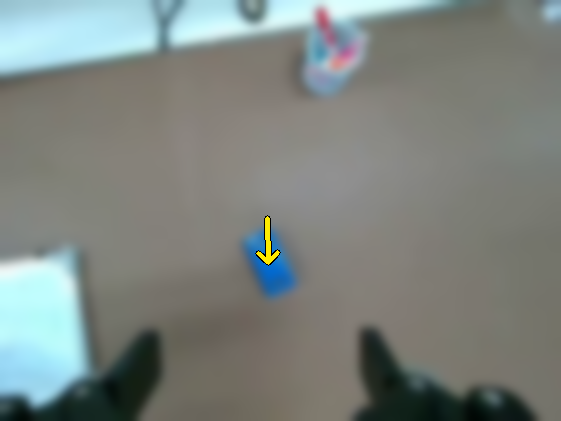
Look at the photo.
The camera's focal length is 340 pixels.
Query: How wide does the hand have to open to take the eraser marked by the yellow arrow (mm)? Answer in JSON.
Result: {"value_mm": 55}
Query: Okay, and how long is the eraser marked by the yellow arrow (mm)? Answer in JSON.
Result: {"value_mm": 109}
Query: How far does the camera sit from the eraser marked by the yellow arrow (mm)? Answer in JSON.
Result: {"value_mm": 577}
